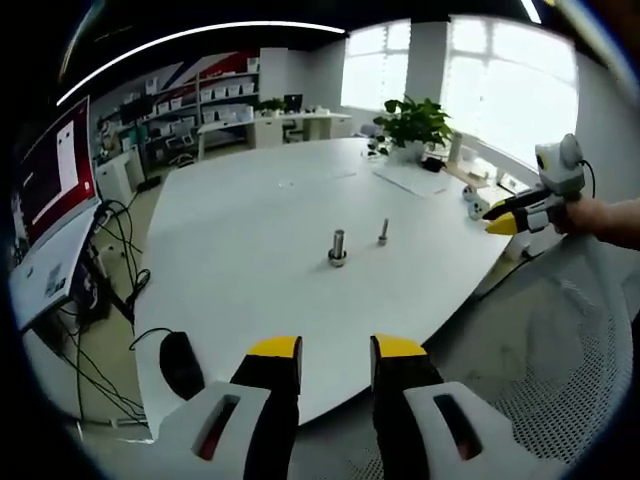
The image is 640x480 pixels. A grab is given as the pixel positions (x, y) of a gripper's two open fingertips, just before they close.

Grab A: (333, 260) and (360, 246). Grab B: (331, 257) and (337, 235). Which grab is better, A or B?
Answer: B

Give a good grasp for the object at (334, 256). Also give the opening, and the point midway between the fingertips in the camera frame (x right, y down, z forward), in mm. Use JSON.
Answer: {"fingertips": [[326, 240], [349, 254]], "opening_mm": 53, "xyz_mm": [8, 8, 382]}

